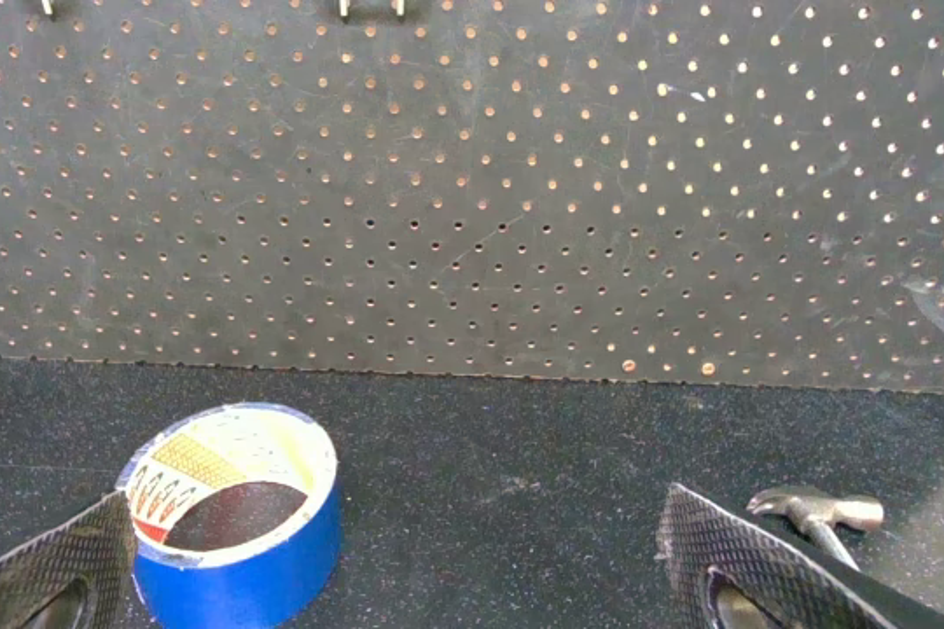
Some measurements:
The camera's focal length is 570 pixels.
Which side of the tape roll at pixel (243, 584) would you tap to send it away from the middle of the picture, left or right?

Right

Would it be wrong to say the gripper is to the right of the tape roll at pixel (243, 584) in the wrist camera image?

No

